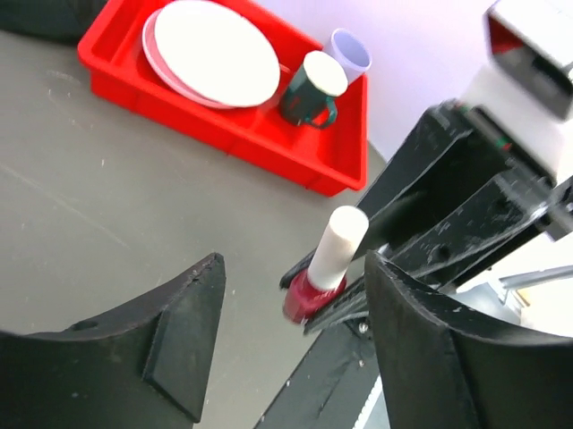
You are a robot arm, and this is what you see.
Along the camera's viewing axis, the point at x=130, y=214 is 17.4 inches out.
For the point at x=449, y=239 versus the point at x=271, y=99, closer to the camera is the point at x=449, y=239.
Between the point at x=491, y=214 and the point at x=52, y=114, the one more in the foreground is the point at x=491, y=214.
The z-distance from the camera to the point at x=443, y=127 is 5.9 inches.
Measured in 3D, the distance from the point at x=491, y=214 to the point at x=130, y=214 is 16.4 inches.
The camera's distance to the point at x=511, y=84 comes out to 5.7 inches.
